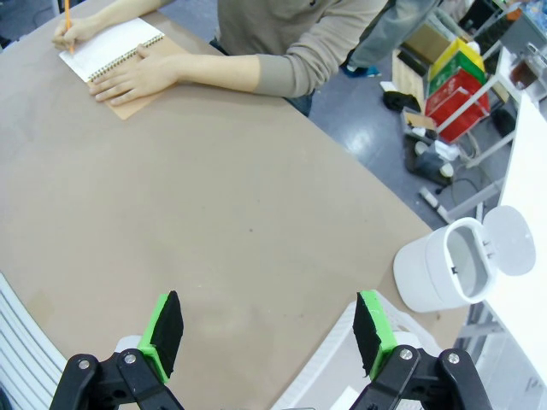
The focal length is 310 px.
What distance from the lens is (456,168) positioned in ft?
6.302

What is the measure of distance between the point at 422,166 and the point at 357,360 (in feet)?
5.286

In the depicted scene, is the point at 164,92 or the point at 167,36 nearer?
the point at 164,92

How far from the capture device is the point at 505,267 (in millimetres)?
407

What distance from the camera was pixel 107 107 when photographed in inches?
19.51

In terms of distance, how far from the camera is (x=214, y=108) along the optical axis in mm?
550

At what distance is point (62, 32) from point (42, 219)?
1.337 feet

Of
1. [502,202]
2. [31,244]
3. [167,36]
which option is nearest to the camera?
[31,244]

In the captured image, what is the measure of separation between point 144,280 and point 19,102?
1.520 ft

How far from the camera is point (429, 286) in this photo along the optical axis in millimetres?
433

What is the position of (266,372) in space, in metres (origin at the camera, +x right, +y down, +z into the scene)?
(-0.012, 0.234, 0.412)

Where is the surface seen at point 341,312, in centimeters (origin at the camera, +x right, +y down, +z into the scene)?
(10.7, 16.0, 47.3)

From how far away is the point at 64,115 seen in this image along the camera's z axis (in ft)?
1.536

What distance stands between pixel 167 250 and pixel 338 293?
0.274 meters

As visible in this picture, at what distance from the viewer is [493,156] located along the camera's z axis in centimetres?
215.9

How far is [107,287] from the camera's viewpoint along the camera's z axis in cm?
39.8

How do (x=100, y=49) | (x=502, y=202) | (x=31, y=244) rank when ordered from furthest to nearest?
(x=502, y=202), (x=100, y=49), (x=31, y=244)

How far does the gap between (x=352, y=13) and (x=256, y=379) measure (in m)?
0.666

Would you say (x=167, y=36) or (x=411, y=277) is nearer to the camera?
(x=411, y=277)

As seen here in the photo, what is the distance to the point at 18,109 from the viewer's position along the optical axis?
1.460ft

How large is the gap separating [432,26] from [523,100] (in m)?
1.479

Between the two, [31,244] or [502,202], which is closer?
[31,244]

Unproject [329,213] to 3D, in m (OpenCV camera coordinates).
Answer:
(0.095, 0.002, 0.531)
